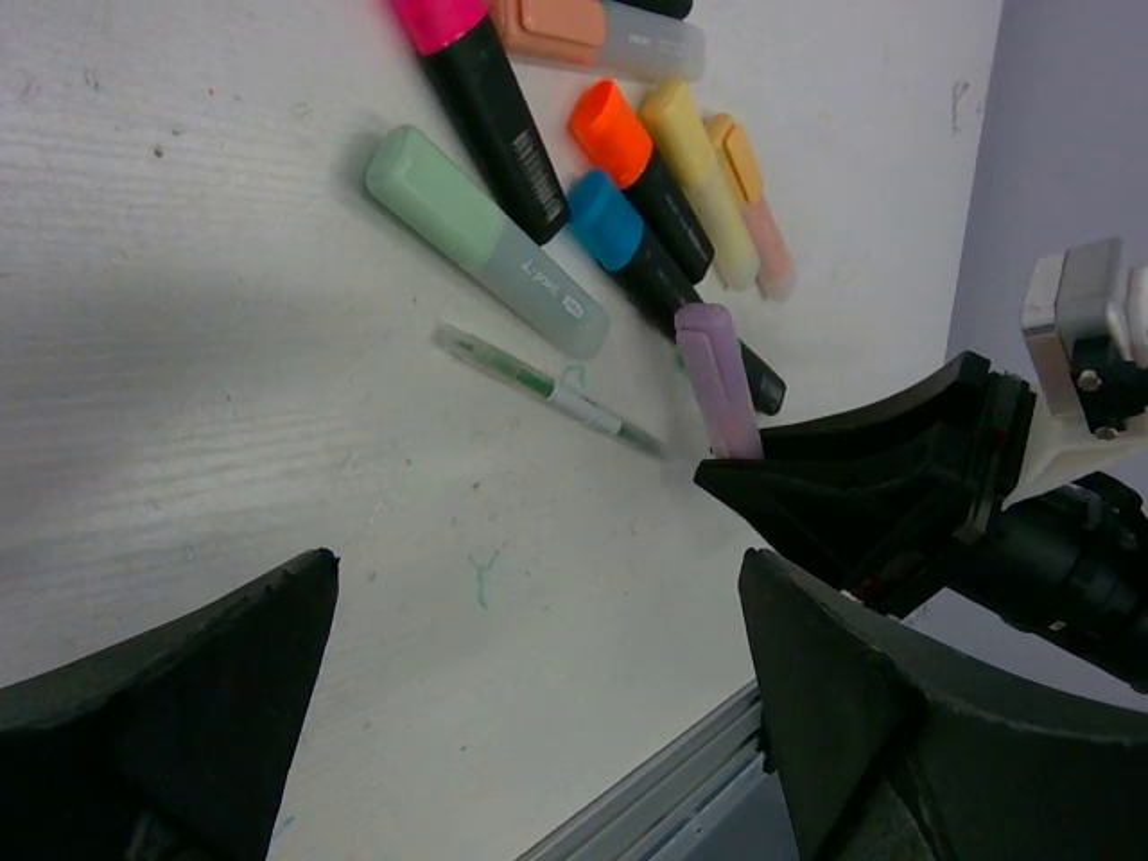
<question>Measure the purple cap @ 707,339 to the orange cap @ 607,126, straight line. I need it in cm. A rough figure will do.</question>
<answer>9cm</answer>
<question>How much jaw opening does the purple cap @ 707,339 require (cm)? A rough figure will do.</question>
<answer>2cm</answer>
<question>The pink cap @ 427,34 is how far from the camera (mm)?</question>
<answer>201mm</answer>
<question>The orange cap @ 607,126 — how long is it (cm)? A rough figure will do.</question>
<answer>4cm</answer>
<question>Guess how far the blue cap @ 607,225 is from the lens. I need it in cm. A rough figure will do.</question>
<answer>27cm</answer>
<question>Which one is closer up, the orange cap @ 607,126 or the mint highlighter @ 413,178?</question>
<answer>The mint highlighter</answer>
